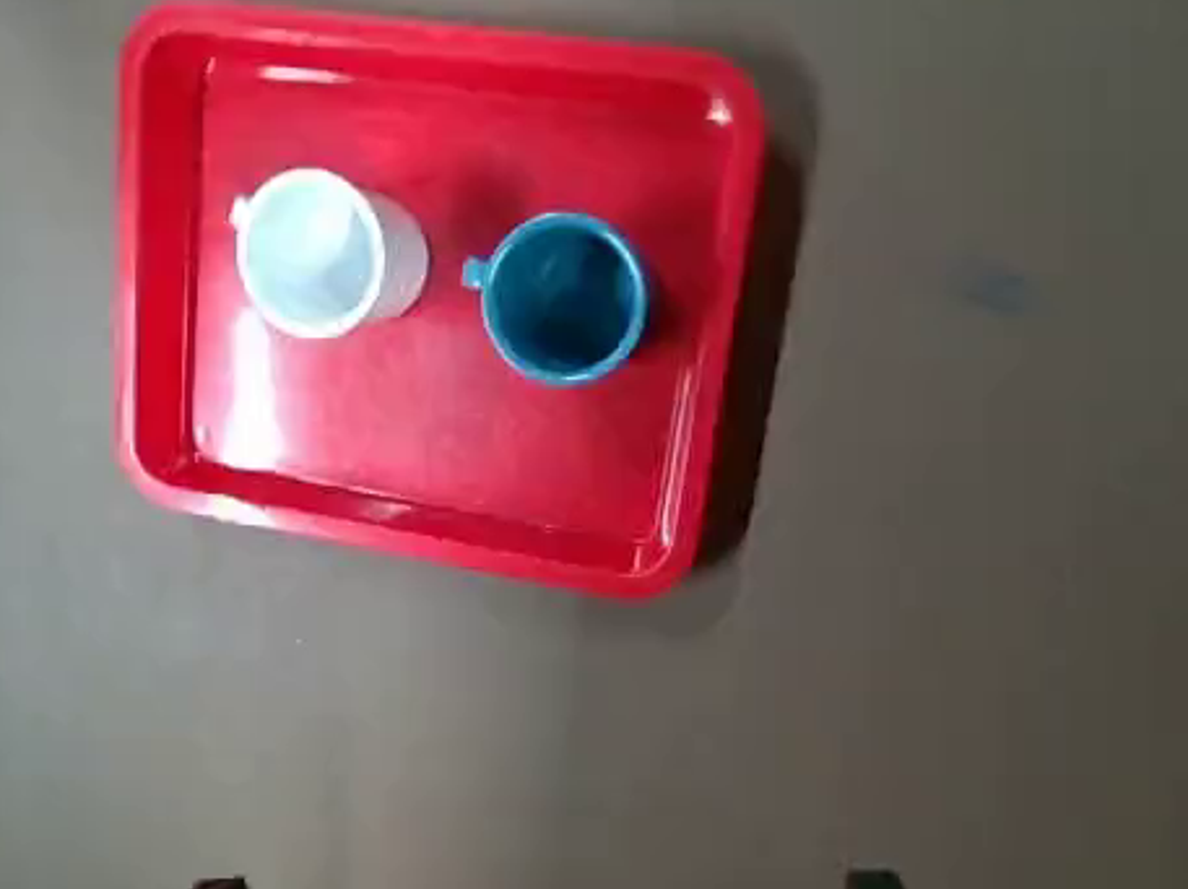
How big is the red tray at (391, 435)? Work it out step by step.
True size ≈ 26.3 cm
Opposite edges: (393, 548), (452, 24)
Size in the image = sqrt((452 - 393)^2 + (548 - 24)^2) = 527 px
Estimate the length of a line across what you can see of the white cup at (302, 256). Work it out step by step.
True size ≈ 8.8 cm
Opposite edges: (243, 278), (412, 217)
Size in the image = sqrt((412 - 243)^2 + (278 - 217)^2) = 180 px
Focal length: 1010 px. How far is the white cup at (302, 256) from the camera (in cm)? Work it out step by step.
Depth = focal length * true size / size in the image = 1010 * 8.8 / 180 = 49.4 cm
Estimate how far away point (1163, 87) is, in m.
0.444
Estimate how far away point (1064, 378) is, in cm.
48.1
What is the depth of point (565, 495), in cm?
54.7
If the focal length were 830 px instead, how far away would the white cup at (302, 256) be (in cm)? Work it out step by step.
Depth = focal length * true size / size in the image = 830 * 8.8 / 180 = 40.6 cm
